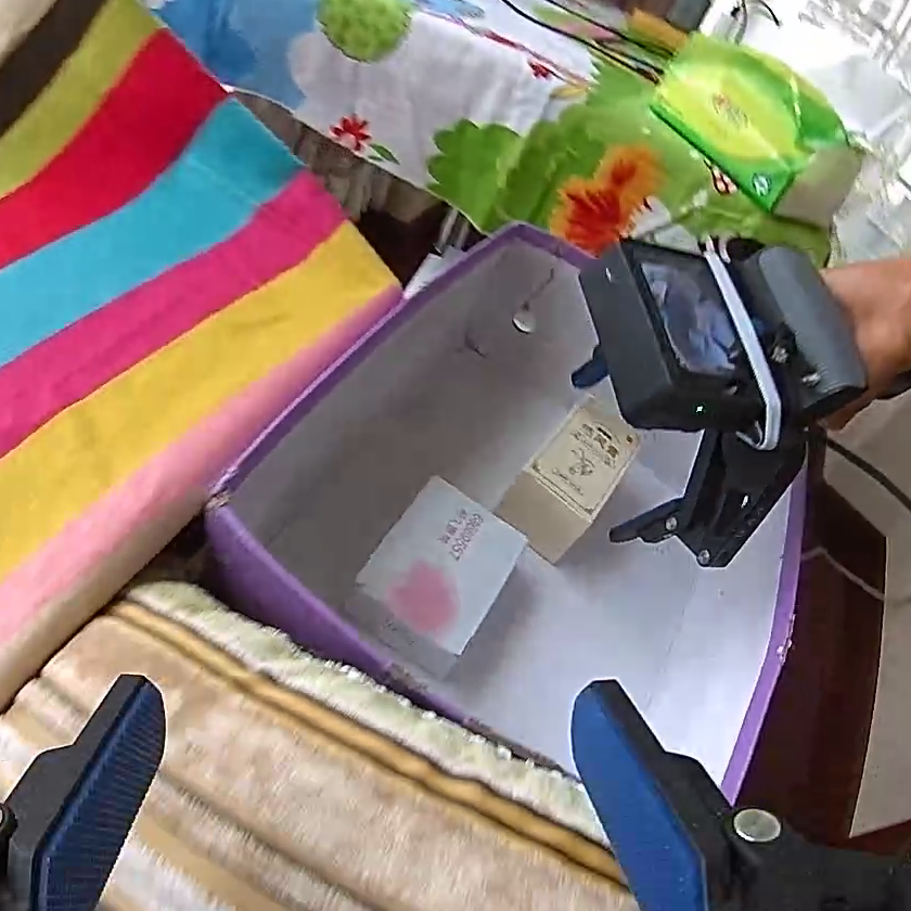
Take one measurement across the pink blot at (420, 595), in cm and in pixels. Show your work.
Real size ≈ 3.4 cm
Edge pixels: (401, 576), (449, 623)
Apparent size = sqrt((449 - 401)^2 + (623 - 576)^2) = 67 px
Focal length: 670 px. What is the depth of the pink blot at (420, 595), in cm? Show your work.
Distance = focal length * real size / apparent size = 670 * 3.4 / 67 = 34.0 cm
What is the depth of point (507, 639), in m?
0.356
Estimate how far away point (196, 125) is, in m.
0.341
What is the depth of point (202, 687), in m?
0.173
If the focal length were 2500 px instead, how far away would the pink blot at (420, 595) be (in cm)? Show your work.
Distance = focal length * real size / apparent size = 2500 * 3.4 / 67 = 126.9 cm
